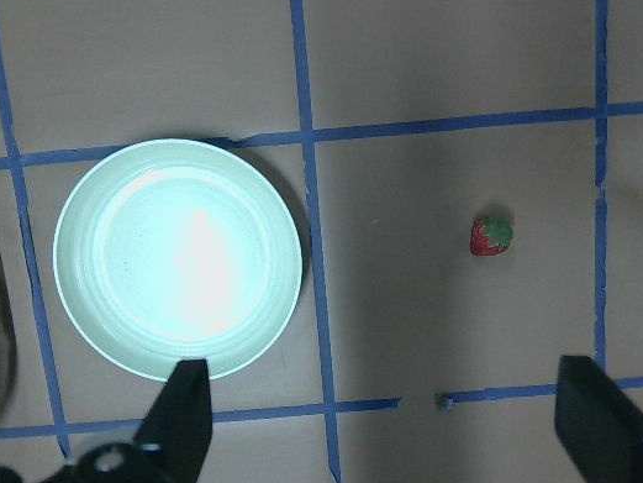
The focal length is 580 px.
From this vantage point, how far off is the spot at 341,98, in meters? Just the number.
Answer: 0.458
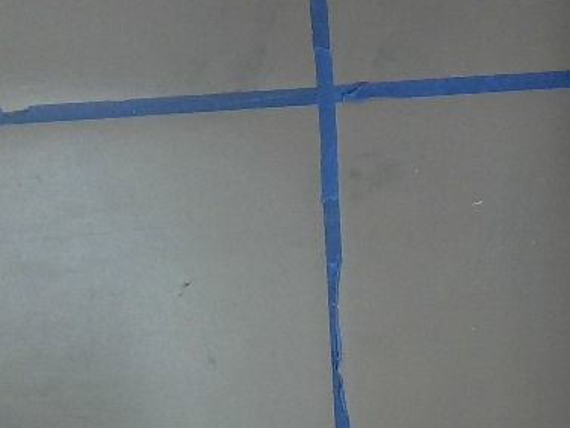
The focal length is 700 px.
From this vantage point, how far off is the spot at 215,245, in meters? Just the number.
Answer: 0.436
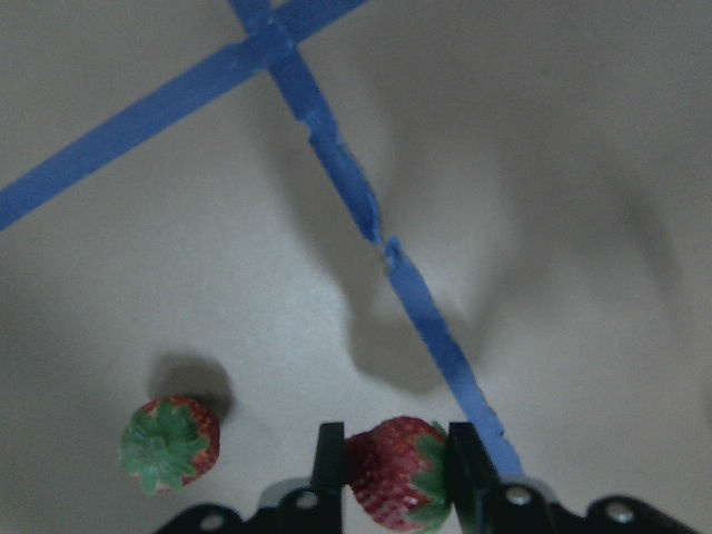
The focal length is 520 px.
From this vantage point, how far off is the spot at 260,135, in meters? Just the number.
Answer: 0.145
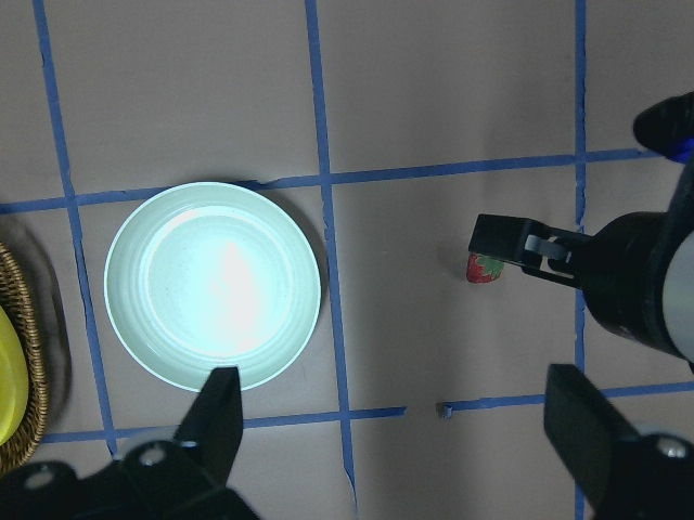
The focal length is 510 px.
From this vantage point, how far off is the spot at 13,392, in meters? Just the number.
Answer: 0.464
